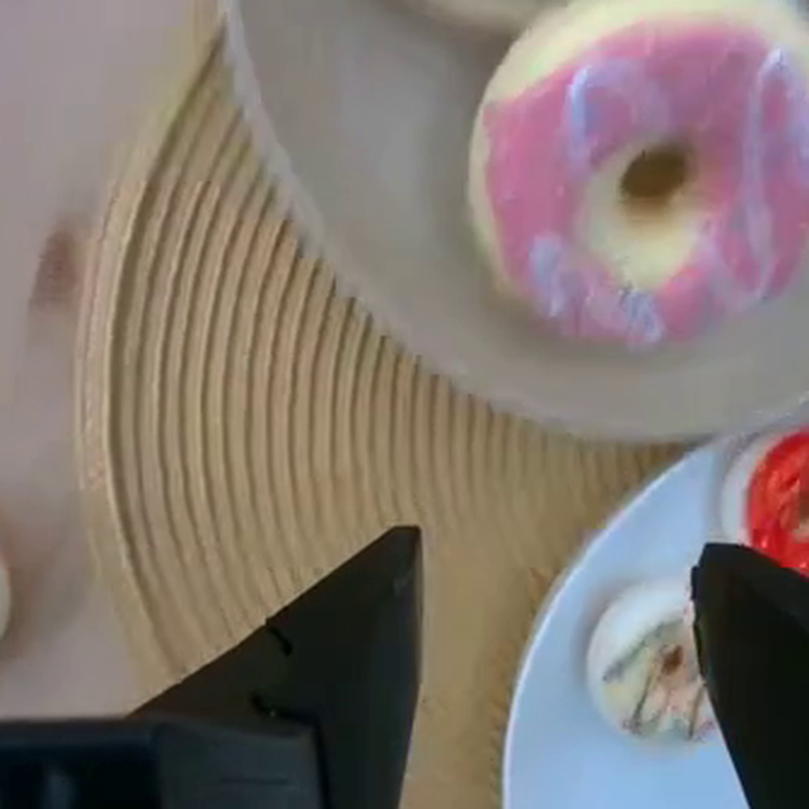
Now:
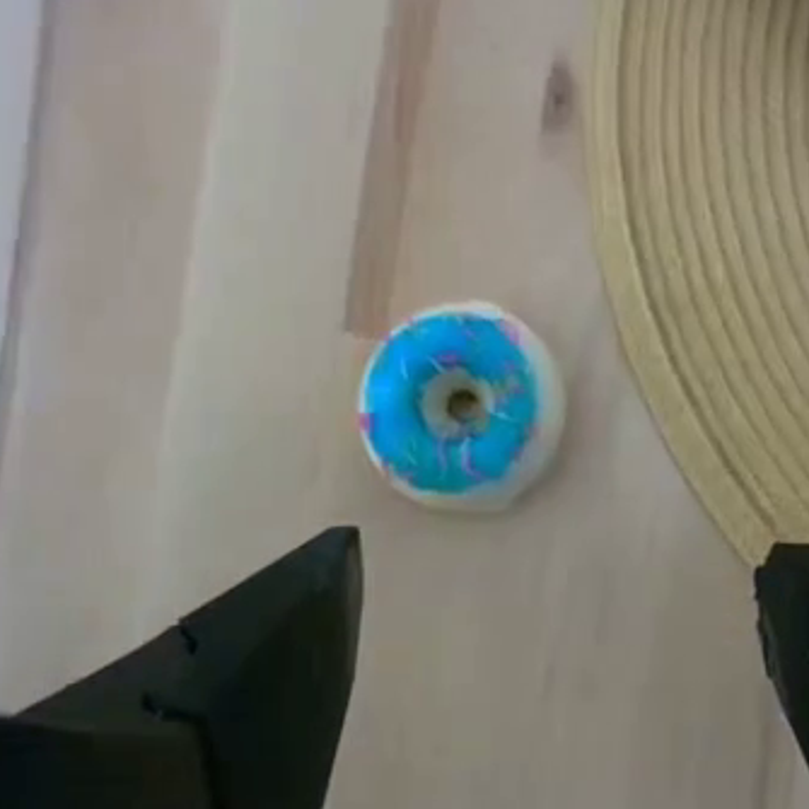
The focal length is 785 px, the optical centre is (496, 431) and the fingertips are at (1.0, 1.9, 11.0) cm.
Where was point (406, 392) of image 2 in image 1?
out of view
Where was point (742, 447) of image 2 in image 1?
[189, 650]
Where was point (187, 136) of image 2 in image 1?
out of view
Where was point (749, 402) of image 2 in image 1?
[208, 613]
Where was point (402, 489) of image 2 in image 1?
out of view
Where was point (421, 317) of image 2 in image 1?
out of view
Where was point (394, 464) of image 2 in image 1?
out of view
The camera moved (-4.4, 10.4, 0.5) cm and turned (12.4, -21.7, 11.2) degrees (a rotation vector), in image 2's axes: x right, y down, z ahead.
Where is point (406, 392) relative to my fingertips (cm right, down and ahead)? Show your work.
Same point in image 1: out of view, so can't triangulate
Estimated depth ≈ 18.2 cm
Right of the camera = (x − centre x) × depth ÷ focal length = (406 − 496) × 18.2 ÷ 785 = -2.1 cm
Down from the camera = (y − centre y) × depth ÷ focal length = (392 − 431) × 18.2 ÷ 785 = -0.9 cm
Offset = (right, down, depth) − fingertips = (-2.1, -0.9, 18.2) − (1.0, 1.9, 11.0) = (-3.1, -2.8, 7.2) cm
If I closed now, would that point be between the fingertips? no
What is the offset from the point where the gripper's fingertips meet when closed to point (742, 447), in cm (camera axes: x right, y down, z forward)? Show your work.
Same point in image 1: (189, 650)
Lens distortion: small
With the camera's turn undone = (189, 650) rotated by (-12.4, 21.7, -11.2) degrees = (553, 858)
Disparity in y = 858 − 447 = 411 px
Pixels from centre = 858 − 431 = 427 px
Depth = (focal length × move down − pixels from centre × move ahead) ÷ disparity = (785 × 10.4 − 427 × 0.5) ÷ 411 = (8164 − 213.5) ÷ 411 = 7950.5 ÷ 411 = 19.3 cm
Right of the camera = (x − centre x) × depth ÷ focal length = (742 − 496) × 19.3 ÷ 785 = 6.0 cm
Down from the camera = (y − centre y) × depth ÷ focal length = (447 − 431) × 19.3 ÷ 785 = 0.4 cm
Offset = (right, down, depth) − fingertips = (6.0, 0.4, 19.3) − (1.0, 1.9, 11.0) = (5.0, -1.5, 8.3) cm
If I closed now, would that point be between the fingertips? no
